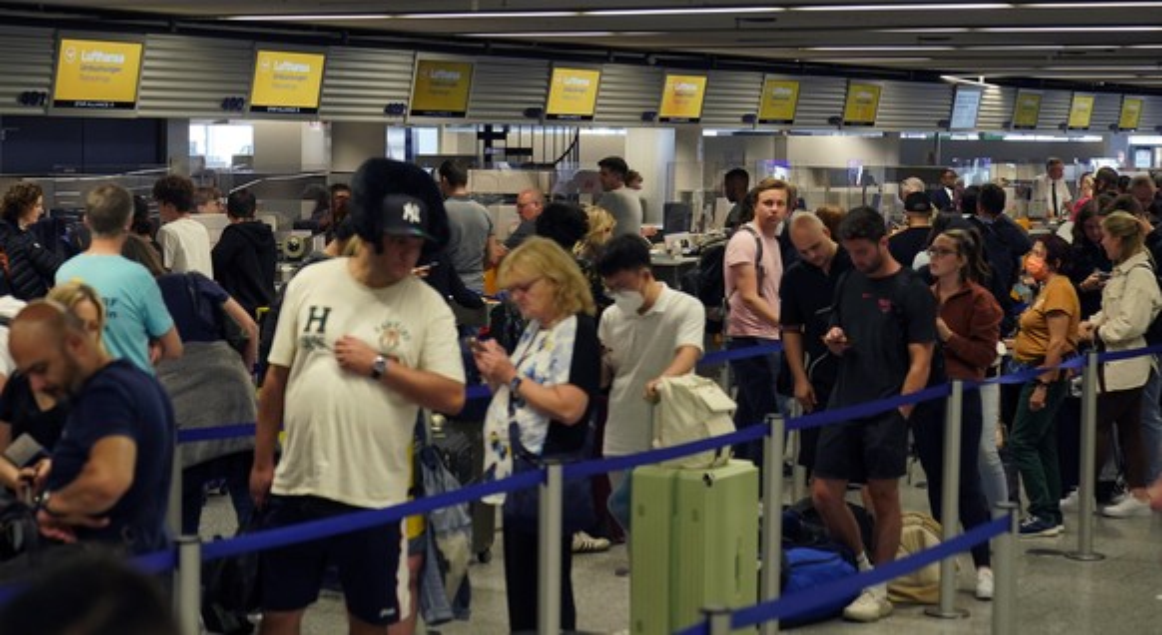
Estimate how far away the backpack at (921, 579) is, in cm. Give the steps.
Edges: (918, 511), (913, 604)
Real size ≈ 37.9 cm
Size in the image = √((918 - 913)² + (604 - 511)²) = 93 px
Focal length ≈ 1870 px
Depth = focal length · real size / size in the image = 1870 · 37.9 / 93 = 762.1 cm
